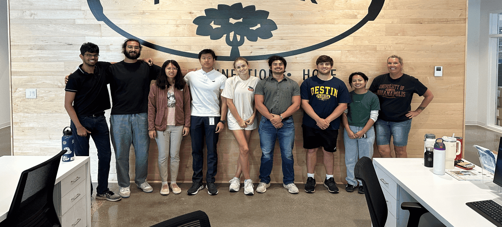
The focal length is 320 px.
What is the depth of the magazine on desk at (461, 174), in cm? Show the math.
Edges: (446, 173), (481, 173)
Actual span ~ 25.4 cm
Apparent span = 481 - 446 = 35 px
Distance from the camera = focal length * actual span / apparent span = 320 * 25.4 / 35 = 232.2 cm
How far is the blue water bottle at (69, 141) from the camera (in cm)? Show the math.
Edges: (67, 126), (68, 161)
Actual span ~ 29.5 cm
Apparent span = sqrt((68 - 67)**2 + (161 - 126)**2) = 35 px
Distance from the camera = focal length * actual span / apparent span = 320 * 29.5 / 35 = 269.7 cm
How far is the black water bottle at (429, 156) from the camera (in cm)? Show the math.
Edges: (429, 146), (428, 167)
Actual span ~ 16.3 cm
Apparent span = sqrt((429 - 428)**2 + (167 - 146)**2) = 21 px
Distance from the camera = focal length * actual span / apparent span = 320 * 16.3 / 21 = 248.4 cm
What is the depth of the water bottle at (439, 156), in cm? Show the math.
Edges: (439, 138), (439, 175)
Actual span ~ 26.7 cm
Apparent span = 175 - 138 = 37 px
Distance from the camera = focal length * actual span / apparent span = 320 * 26.7 / 37 = 230.9 cm
